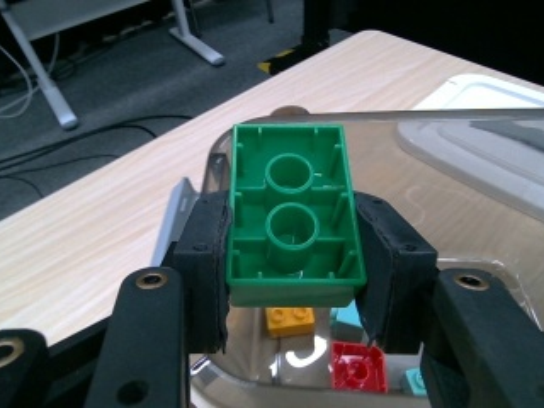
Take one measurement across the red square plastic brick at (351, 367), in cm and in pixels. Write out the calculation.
Actual span ≈ 3.1 cm
Edges: (332, 367), (385, 367)
Apparent span = 385 - 332 = 53 px
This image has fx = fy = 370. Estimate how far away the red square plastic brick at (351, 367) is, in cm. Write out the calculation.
Distance from the camera = focal length * actual span / apparent span = 370 * 3.1 / 53 = 21.6 cm
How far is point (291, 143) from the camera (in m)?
0.122
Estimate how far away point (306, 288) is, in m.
0.089
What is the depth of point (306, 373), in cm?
24.4
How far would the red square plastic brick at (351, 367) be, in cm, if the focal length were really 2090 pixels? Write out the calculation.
Distance from the camera = focal length * actual span / apparent span = 2090 * 3.1 / 53 = 122.2 cm
